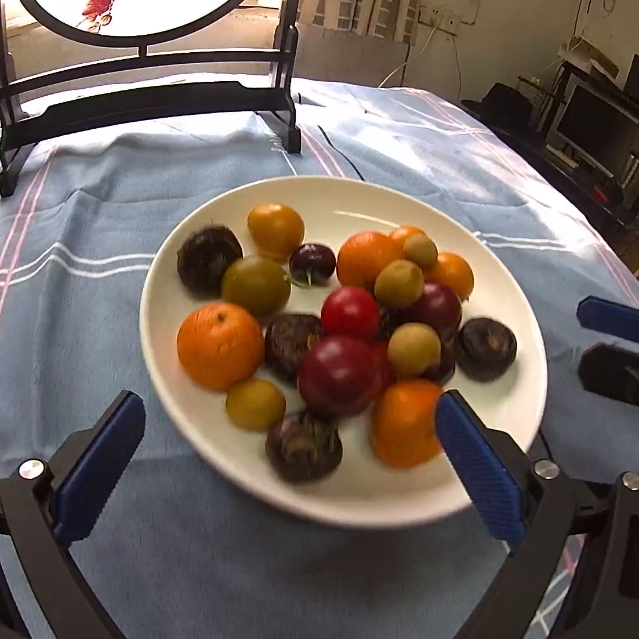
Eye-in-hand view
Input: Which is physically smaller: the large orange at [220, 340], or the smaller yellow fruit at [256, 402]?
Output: smaller yellow fruit
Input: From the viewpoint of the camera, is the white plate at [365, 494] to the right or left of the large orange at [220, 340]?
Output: right
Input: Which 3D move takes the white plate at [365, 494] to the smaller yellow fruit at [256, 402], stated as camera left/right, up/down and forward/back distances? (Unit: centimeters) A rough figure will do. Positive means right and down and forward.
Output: [-5, -4, +1]
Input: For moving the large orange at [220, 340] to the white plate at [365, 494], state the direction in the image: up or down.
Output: down
